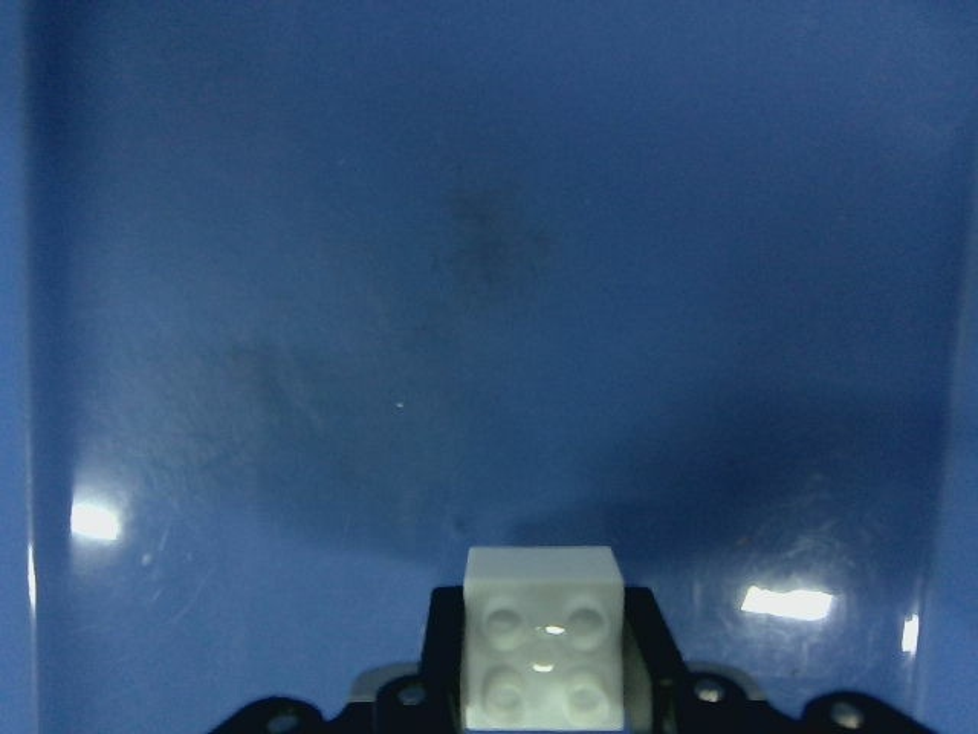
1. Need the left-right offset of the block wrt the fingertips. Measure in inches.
0.1 in to the left.
